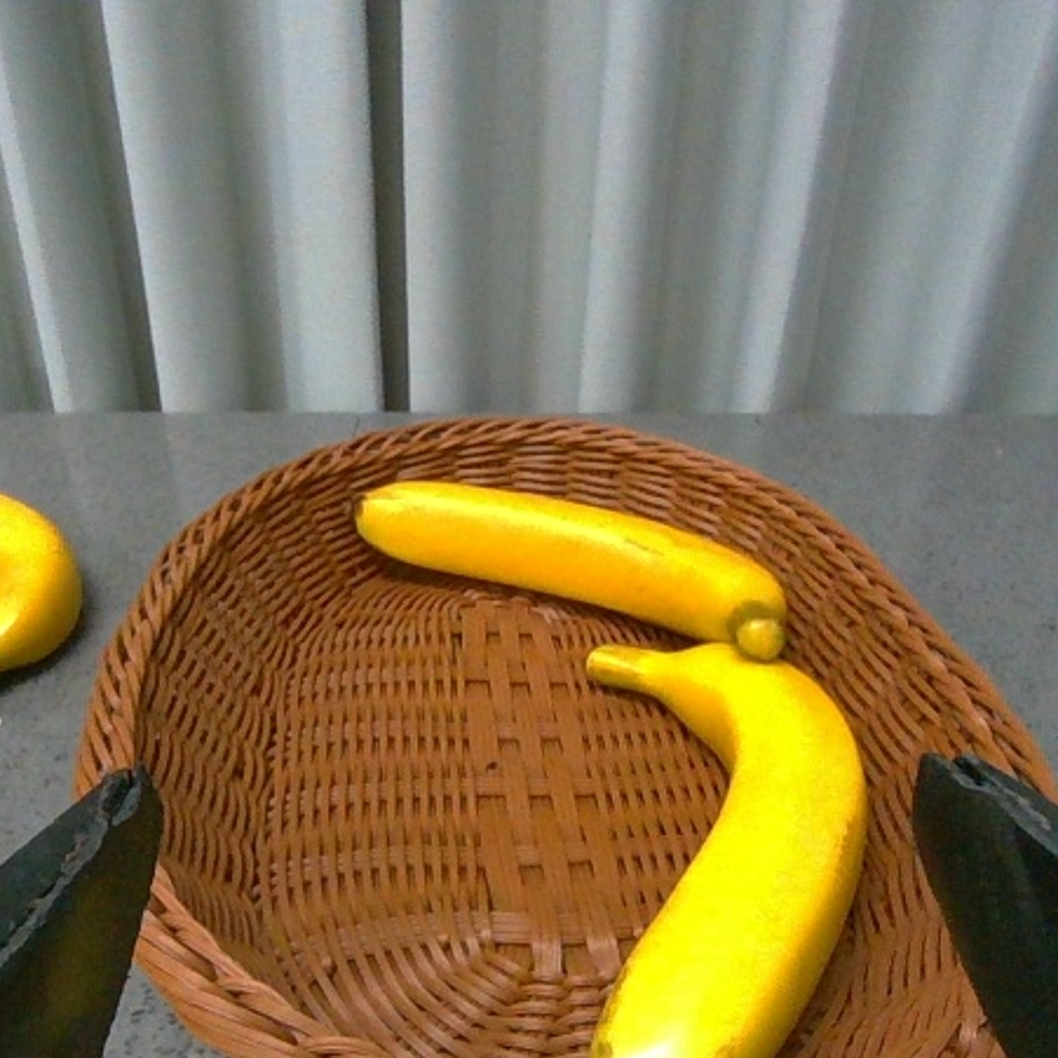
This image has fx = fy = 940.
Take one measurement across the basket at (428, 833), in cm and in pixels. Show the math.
Physical size ≈ 24.6 cm
Edge pixels: (78, 771), (1047, 771)
Size in the image = 1047 − 78 = 969 px
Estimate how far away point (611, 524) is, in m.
0.376
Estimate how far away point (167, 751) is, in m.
0.270
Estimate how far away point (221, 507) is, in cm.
36.3
